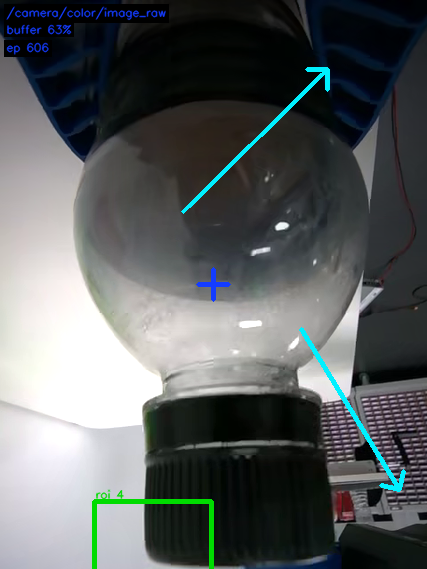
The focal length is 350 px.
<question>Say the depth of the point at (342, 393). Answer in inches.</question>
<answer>26.8 inches</answer>
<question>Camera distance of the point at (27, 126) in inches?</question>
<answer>7.3 inches</answer>
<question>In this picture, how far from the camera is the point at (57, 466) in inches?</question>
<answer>28.7 inches</answer>
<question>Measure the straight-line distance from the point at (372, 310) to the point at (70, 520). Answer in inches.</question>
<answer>79.6 inches</answer>
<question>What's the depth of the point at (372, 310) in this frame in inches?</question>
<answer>88.2 inches</answer>
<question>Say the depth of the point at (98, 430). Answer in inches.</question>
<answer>34.9 inches</answer>
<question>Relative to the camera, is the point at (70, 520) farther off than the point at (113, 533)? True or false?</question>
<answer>false</answer>
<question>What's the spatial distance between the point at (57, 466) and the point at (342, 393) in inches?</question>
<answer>24.0 inches</answer>
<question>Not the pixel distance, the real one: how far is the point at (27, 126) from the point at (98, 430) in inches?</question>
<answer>34.0 inches</answer>
